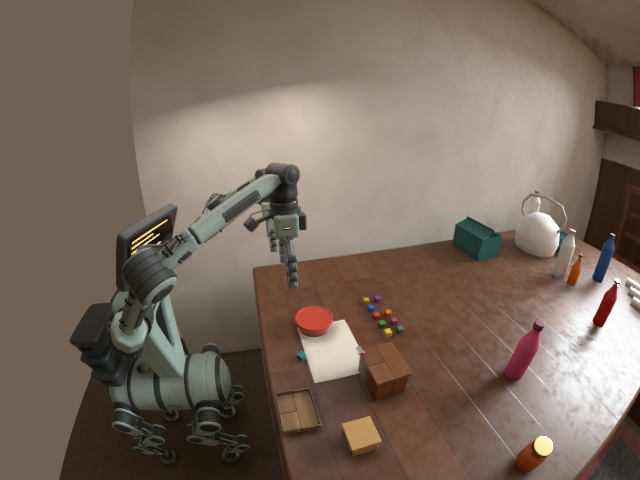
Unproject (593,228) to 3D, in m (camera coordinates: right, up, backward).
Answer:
(3.607, 0.152, -2.474)

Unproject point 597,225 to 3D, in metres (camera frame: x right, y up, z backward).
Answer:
(3.618, 0.189, -2.406)

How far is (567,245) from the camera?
43.36 inches

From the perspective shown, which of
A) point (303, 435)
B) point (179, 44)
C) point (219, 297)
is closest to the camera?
point (303, 435)

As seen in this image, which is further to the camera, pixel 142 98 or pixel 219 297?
pixel 219 297

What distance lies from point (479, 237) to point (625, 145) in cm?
303.0

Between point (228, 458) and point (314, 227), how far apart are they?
133.5 cm

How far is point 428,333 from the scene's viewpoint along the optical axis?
93.0 centimetres

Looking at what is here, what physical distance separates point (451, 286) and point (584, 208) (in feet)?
9.821

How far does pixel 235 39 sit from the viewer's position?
3.545 feet

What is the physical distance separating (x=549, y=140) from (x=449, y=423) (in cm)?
251.3

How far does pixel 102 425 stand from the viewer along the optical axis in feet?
3.502

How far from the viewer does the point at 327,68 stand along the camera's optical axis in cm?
125.1

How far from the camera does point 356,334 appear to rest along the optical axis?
950 millimetres

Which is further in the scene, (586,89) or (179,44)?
(586,89)

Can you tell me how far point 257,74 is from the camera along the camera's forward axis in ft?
3.883

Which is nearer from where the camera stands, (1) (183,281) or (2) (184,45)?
(2) (184,45)

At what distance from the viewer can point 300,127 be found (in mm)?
1346

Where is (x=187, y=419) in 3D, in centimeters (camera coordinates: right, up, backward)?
(-75.2, -101.9, -125.4)

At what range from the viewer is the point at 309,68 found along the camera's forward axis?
123.1cm

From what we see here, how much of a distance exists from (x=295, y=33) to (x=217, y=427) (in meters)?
1.764

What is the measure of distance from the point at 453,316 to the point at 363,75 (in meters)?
1.247

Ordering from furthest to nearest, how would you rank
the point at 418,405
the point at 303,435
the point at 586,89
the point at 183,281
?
the point at 586,89
the point at 183,281
the point at 418,405
the point at 303,435
